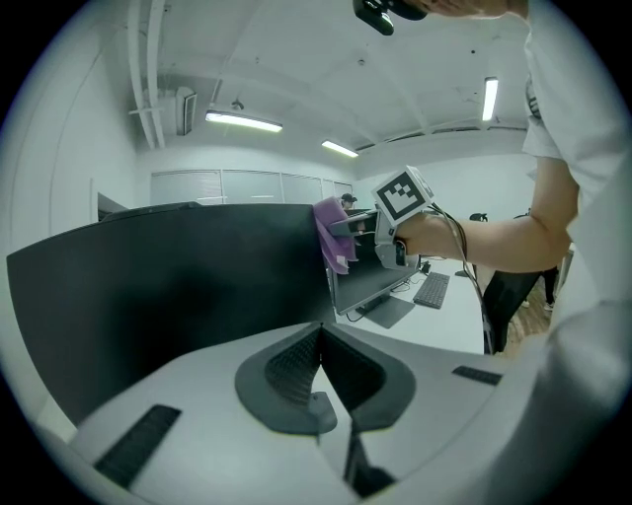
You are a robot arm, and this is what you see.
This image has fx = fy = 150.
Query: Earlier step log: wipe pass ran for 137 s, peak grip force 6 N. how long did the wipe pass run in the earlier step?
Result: The wipe pass ran for 137 s.
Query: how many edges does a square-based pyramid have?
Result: A square-based pyramid has 8 edges.
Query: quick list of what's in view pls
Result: monitors, keyboard, desk, purple cloth, person's arm, fiducial marker, cables, ceiling lights
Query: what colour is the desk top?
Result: The desk top is white.
Query: Guess how far the surface at (426, 225) is from the lens.
Result: Around 200 millimetres.
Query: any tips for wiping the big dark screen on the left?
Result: Wipe it gently with a soft, dry cloth and don't press hard on the panel.
Query: For this image, determine the depth of the surface at (443, 229).
Result: Roughly 186 millimetres.
